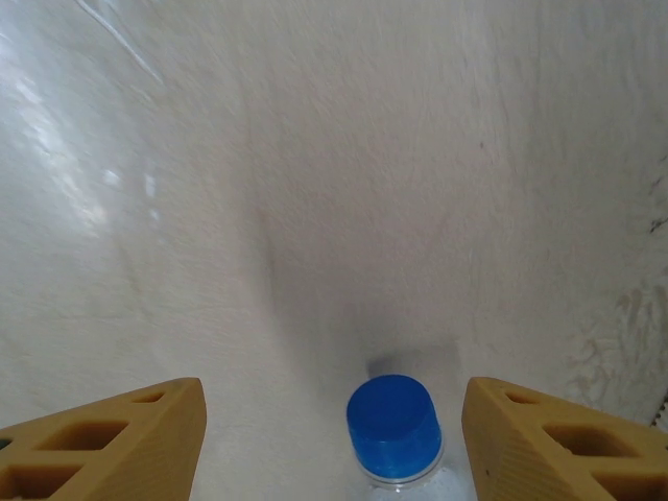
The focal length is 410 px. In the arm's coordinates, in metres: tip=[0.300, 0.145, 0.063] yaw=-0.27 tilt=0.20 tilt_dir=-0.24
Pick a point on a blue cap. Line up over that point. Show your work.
Blue cap: at (395, 428)
Spot straight below the gripper: (306, 282)
Gap right in the picture: about 0.023 m
Gap up in the picture: about -0.038 m
Picture right, in the arm's axes = (cos(yaw), sin(yaw)) = (cos(-0.27), sin(-0.27)) = (0.964, -0.267)
Picture up, in the arm's axes = (-sin(yaw), cos(yaw)) = (0.267, 0.964)
Move = gap right * picture right + gap up * picture up = 0.023 * (0.964, -0.267) + (-0.038) * (0.267, 0.964) = (0.012, -0.043) m
Target = tip + move = (0.300, 0.145) + (0.012, -0.043) = (0.312, 0.102) m
Distance to move = sqrt(0.012^2 + (-0.043)^2) = 0.045 m
Lined up to begin with (within 0.02 m)? 0.045 >= 0.02, so no
